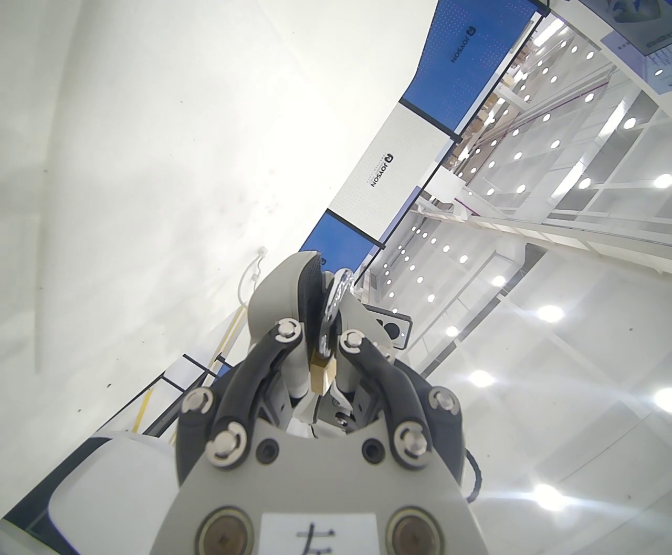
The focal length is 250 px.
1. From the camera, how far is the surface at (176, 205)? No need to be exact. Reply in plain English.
Maybe 14 cm.
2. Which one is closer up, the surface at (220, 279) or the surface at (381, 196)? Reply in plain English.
The surface at (220, 279), it seems.
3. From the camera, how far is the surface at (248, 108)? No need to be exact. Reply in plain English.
13 cm, roughly.
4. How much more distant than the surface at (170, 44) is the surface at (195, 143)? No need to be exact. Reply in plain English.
4 cm behind.
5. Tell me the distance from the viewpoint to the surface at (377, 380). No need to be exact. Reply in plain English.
8 cm, roughly.
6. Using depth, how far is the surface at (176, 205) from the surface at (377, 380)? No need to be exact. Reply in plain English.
It's about 13 cm.
